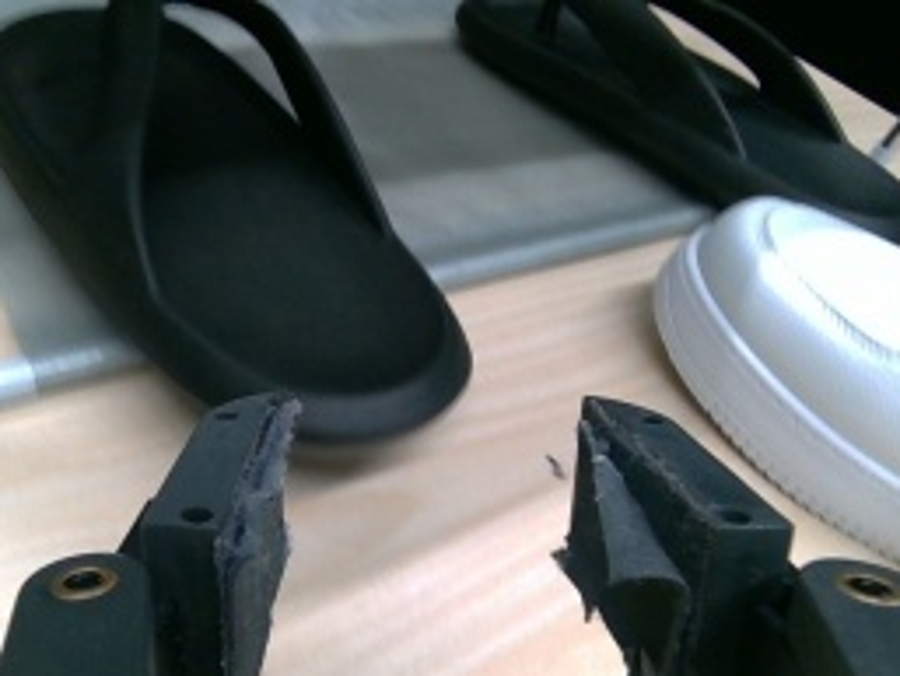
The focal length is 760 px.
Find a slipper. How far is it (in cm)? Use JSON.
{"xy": [201, 194], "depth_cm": 24.8}
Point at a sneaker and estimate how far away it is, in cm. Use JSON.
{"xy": [894, 376], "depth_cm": 22.1}
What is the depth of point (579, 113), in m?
0.41
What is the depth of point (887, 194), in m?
0.34
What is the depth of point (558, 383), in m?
0.27
